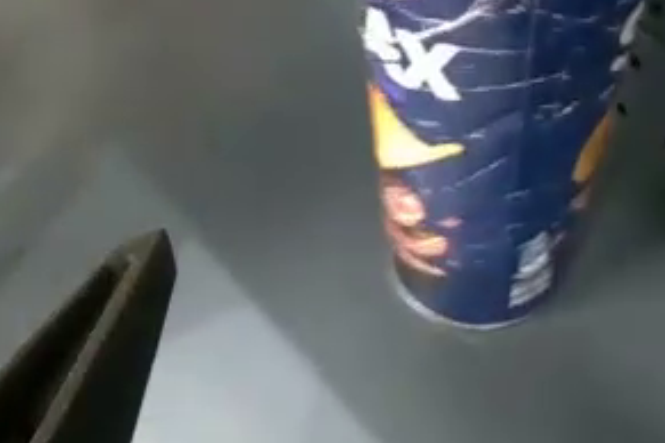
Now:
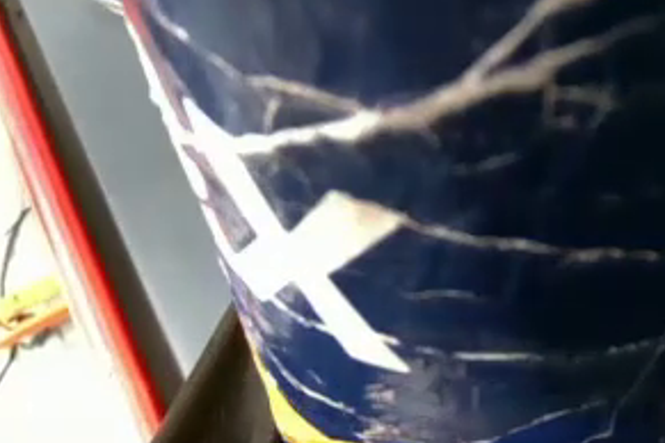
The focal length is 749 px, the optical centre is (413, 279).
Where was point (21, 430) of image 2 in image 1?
out of view
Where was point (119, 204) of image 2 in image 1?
out of view
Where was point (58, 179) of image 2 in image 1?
out of view
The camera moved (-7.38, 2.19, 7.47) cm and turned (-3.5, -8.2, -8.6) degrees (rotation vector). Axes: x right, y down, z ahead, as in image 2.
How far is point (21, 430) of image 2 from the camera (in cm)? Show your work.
In image 1: out of view, so can't triangulate
Depth: about 122.8 cm
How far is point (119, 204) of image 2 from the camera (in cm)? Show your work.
In image 1: out of view, so can't triangulate
Depth: about 21.6 cm
